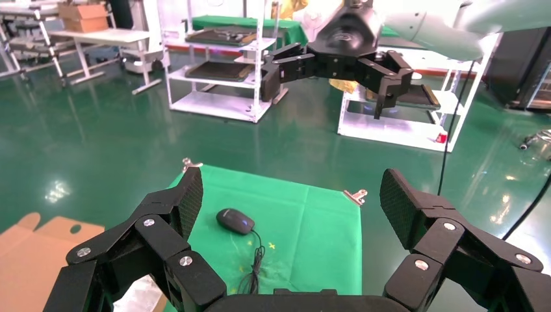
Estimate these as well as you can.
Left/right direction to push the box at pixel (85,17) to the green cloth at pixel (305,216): right.
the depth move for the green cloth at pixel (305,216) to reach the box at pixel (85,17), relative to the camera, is farther
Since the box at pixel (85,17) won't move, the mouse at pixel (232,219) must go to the left in the image to meet it.
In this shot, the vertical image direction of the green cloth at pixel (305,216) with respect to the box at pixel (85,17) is down.
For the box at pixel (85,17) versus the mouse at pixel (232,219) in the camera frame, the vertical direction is up.
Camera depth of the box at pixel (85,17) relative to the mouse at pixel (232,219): farther.
